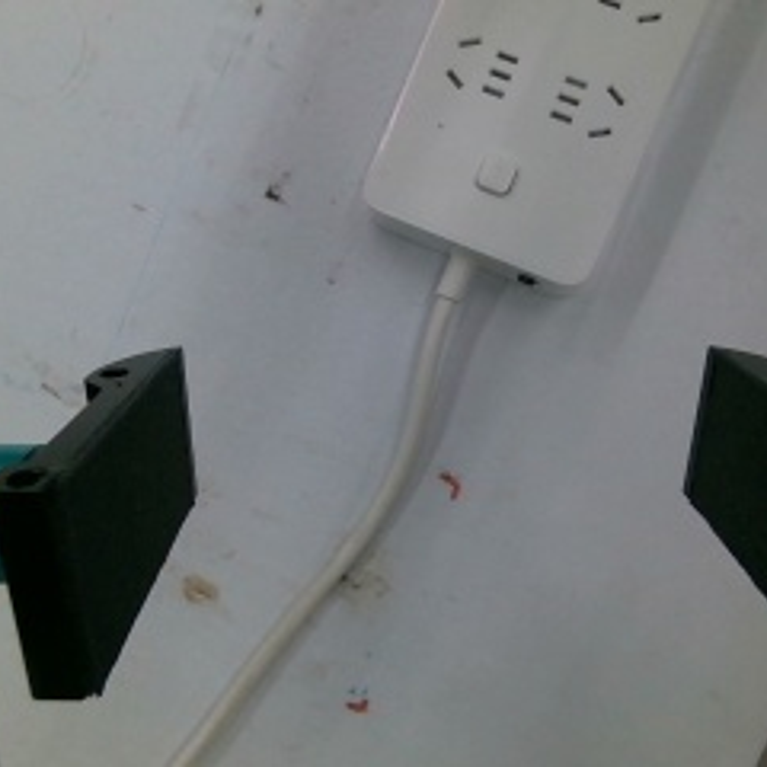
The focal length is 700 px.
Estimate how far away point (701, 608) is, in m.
0.261
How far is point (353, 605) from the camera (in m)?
0.277
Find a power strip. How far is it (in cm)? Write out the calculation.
Position in the image: (541, 78)
Endpoints: (416, 58), (643, 154)
Size in pixels = √((643 - 416)² + (154 - 58)²) = 246 px
True size ≈ 8.6 cm
Distance = focal length × true size / size in pixels = 700 × 8.6 / 246 = 24.5 cm
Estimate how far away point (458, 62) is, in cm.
24.3
